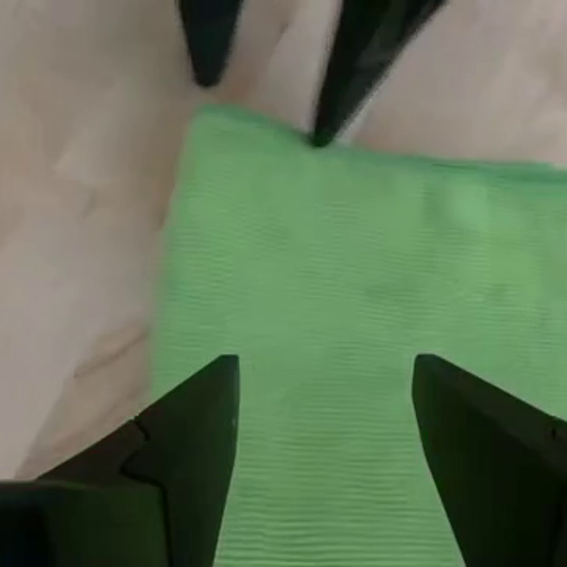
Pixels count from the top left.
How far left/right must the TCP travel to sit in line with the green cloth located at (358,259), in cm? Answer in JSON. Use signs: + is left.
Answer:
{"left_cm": -1.7}
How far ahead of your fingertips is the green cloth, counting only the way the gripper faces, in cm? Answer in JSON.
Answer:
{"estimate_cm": 9.3}
